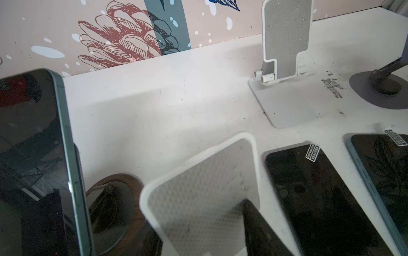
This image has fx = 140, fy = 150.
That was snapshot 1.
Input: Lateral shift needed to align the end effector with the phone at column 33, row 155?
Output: The left/right displacement of the phone at column 33, row 155 relative to the tool tip is 5.0 inches to the left.
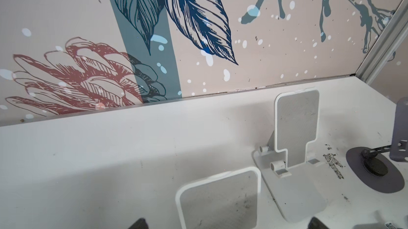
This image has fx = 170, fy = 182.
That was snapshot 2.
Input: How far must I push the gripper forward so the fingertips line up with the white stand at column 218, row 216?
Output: Looking down the gripper's axis, the fingertips are behind the white stand at column 218, row 216 by 1.1 inches.
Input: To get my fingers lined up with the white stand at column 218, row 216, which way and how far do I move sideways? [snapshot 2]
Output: I need to move sideways to line up with the white stand at column 218, row 216, and the move is 0.2 inches to the left.
